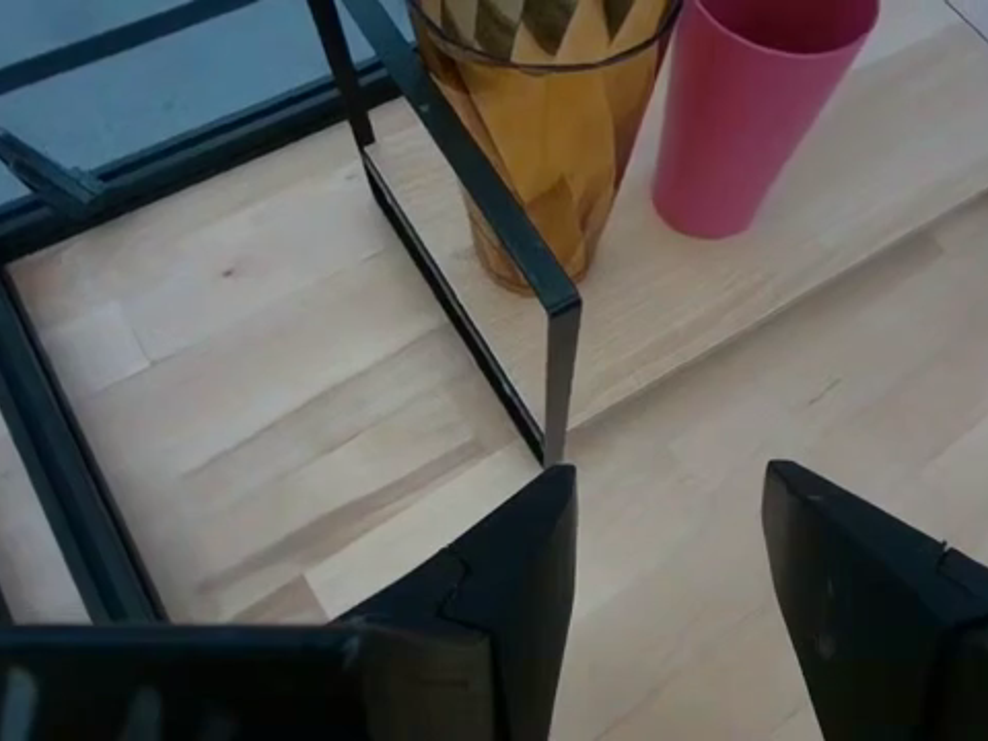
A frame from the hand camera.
To center on the amber tumbler at <540, 64>, the arm must translate left.
Aiming the tool tip at the red cup at <764, 52> without moving forward requires 5.2 cm to the right and 8.5 cm up.
For the fingers to point right at the amber tumbler at <540, 64>, the wrist-cam view says move up.
In the pointing direction, the distance still to close between the jaws and the amber tumbler at <540, 64> is 11.3 cm.
